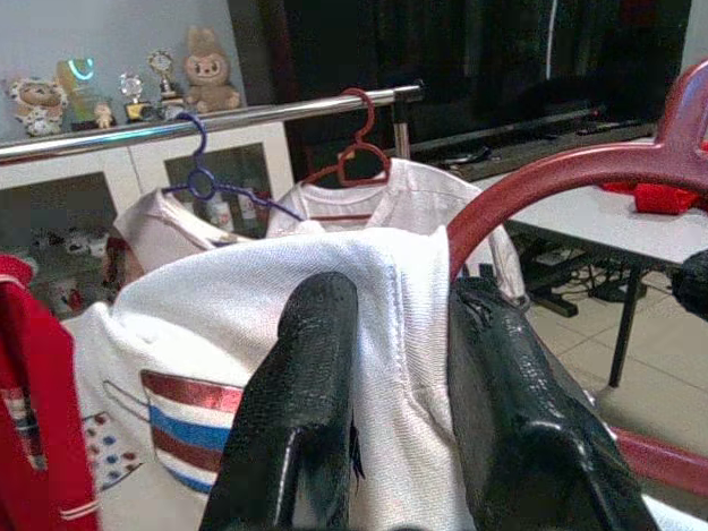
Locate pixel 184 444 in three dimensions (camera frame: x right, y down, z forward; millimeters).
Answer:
(-46, 48, 123)

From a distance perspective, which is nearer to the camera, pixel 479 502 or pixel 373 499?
pixel 479 502

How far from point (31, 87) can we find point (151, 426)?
1294 millimetres

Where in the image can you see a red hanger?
(561, 174)

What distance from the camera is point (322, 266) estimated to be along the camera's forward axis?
0.104m

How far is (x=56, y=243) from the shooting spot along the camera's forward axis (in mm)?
1026

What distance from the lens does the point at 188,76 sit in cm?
124.6

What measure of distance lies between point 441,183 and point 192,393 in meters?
0.563

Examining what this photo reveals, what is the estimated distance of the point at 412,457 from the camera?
0.089 metres

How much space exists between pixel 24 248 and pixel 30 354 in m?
0.723

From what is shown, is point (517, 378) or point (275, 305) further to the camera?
point (275, 305)

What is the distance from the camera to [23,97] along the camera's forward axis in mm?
1095

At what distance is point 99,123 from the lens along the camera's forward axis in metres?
1.129

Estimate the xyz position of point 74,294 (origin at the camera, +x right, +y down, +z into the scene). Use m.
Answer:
(-0.635, 0.067, 1.042)

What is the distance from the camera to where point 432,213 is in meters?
0.655

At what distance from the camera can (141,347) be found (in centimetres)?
12.9

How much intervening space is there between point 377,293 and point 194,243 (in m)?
0.547

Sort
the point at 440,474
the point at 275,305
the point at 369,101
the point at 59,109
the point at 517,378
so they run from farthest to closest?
the point at 59,109 > the point at 369,101 > the point at 275,305 > the point at 440,474 > the point at 517,378
